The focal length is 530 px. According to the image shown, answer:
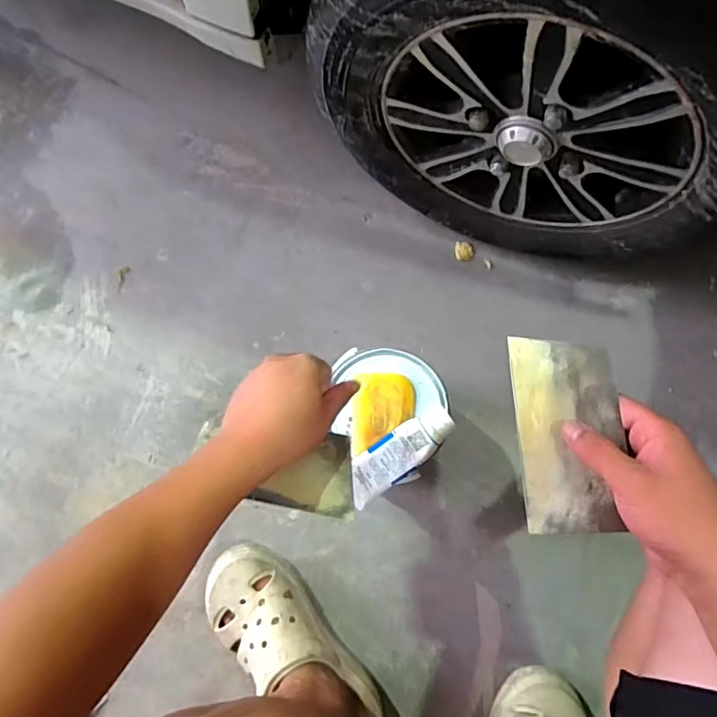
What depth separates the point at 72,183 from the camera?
798mm

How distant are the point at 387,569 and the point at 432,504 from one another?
10.6 centimetres

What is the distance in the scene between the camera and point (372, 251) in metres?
0.790

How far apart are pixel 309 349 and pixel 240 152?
32.4cm

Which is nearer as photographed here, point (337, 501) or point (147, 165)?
point (337, 501)

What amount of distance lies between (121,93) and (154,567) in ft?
2.571

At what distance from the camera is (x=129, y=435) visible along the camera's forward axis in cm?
74.0

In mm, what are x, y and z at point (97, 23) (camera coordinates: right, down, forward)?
(-414, -532, 839)

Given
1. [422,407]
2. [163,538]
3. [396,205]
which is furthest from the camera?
[396,205]

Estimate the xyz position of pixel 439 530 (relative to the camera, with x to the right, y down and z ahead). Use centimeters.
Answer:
(11.1, 23.5, 72.2)

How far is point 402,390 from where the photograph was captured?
59.8cm

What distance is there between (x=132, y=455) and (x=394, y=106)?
56.5 centimetres

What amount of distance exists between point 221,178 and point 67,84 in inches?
11.67

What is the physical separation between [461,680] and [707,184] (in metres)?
0.646

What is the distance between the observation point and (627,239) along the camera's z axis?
63.2cm

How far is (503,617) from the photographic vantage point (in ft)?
2.313

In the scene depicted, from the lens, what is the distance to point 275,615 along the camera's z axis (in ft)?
2.063

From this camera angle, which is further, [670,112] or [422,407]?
[422,407]

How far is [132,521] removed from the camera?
0.315 metres

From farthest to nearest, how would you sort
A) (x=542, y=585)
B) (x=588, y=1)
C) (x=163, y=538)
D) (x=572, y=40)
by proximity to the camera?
(x=542, y=585) > (x=572, y=40) > (x=588, y=1) > (x=163, y=538)

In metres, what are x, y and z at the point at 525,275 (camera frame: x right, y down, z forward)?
(0.248, -0.123, 0.786)

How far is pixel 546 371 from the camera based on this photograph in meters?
0.413

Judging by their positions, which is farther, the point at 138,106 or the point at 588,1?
the point at 138,106
